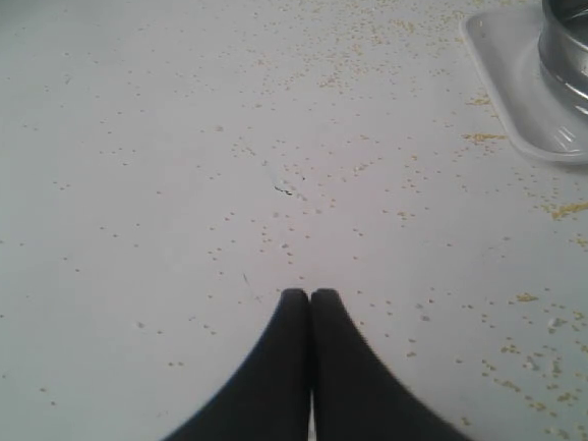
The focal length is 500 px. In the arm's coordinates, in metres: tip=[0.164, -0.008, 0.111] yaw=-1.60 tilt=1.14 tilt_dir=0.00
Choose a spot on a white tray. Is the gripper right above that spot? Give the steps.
White tray: pixel (548, 130)
Spot straight below the gripper: below the image
Error right in the image ~ 0.157 m
Error up in the image ~ 0.205 m
Image right, in the arm's axes = (cos(yaw), sin(yaw)) = (cos(-1.60), sin(-1.60)) = (-0.029, -1.000)
Image up, in the arm's axes = (-sin(yaw), cos(yaw)) = (1.000, -0.029)
Move = error right * image right + error up * image up = 0.157 * (-0.029, -1.000) + 0.205 * (1.000, -0.029) = (0.200, -0.163) m
Goal = tip + move = (0.164, -0.008) + (0.200, -0.163) = (0.364, -0.171) m
Distance to move = sqrt(0.200**2 + (-0.163)**2) = 0.258 m
Lined up (within 0.02 m)? 0.258 >= 0.02, so no
